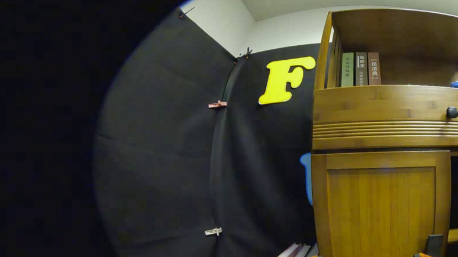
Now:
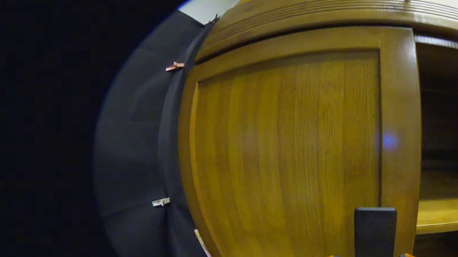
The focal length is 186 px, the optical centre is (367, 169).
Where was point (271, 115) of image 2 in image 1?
[386, 199]
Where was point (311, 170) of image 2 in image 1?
[406, 223]
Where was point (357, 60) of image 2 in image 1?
[425, 172]
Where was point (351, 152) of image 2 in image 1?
[423, 215]
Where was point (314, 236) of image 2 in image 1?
[402, 251]
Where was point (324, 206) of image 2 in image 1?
[409, 237]
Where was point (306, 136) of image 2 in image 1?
[404, 209]
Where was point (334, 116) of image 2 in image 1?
[416, 200]
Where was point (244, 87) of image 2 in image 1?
[368, 183]
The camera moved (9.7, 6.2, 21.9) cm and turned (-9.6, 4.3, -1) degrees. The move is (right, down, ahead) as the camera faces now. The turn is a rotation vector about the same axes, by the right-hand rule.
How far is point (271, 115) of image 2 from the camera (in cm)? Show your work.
Match in image 1: (386, 199)
Lens distortion: too large to triangulate
Depth by eye ≈ 14.5 cm
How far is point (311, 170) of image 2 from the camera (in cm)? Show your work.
Match in image 1: (406, 223)
Lens distortion: too large to triangulate
Depth by eye ≈ 15.5 cm
